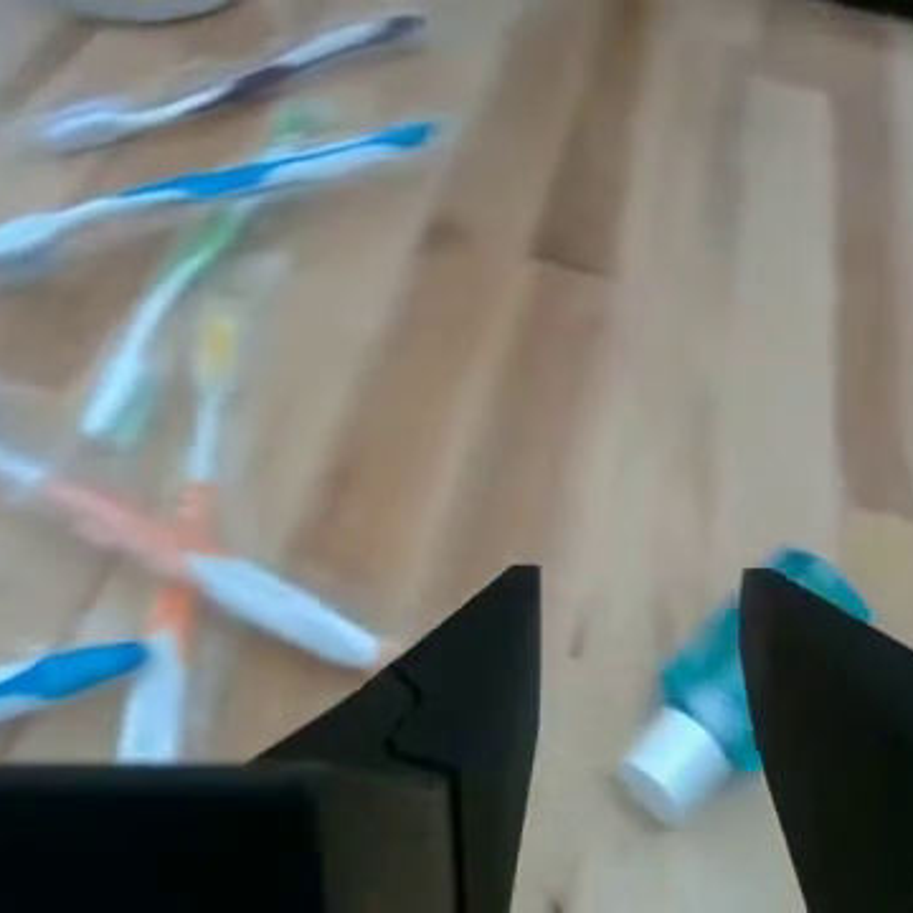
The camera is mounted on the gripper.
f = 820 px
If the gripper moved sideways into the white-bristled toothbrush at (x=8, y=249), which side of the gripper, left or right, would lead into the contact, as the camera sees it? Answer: left
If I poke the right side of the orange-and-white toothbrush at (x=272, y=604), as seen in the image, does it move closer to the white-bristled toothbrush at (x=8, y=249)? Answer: yes
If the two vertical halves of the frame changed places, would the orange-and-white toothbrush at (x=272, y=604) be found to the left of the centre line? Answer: no
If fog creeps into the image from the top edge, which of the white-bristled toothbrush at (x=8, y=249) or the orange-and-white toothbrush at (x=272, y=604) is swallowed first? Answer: the white-bristled toothbrush
